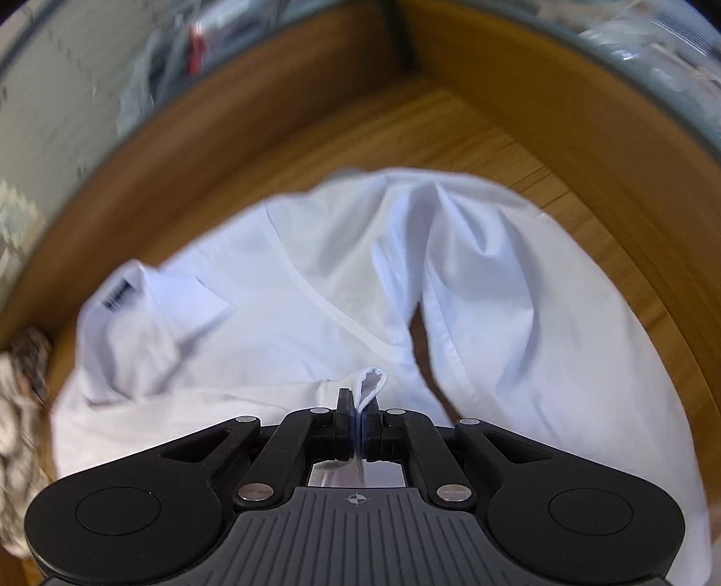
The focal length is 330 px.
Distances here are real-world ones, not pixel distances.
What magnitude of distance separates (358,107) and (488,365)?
34.9cm

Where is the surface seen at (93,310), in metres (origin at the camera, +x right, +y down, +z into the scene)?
(-0.351, 0.003, 0.342)

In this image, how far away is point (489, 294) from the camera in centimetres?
20.2

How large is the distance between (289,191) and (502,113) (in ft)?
0.796

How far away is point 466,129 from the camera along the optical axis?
0.982 feet

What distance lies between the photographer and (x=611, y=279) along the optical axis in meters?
0.199

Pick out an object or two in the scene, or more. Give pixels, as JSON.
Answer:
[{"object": "white sleeve hem", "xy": [371, 381]}]

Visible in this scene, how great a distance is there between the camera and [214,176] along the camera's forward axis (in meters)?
0.394

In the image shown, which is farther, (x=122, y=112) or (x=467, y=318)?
(x=122, y=112)

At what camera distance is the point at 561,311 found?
19.2 cm

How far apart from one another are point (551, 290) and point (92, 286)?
1.984 ft

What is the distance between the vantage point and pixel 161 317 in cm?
29.1

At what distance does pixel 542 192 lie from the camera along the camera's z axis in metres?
0.245

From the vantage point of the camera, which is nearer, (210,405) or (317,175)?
(210,405)

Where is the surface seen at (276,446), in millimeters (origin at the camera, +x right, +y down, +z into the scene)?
(-19, 32, 71)

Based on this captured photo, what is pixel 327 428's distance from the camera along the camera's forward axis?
3.64 inches

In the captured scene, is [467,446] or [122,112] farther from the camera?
[122,112]

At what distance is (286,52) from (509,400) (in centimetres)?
41.4
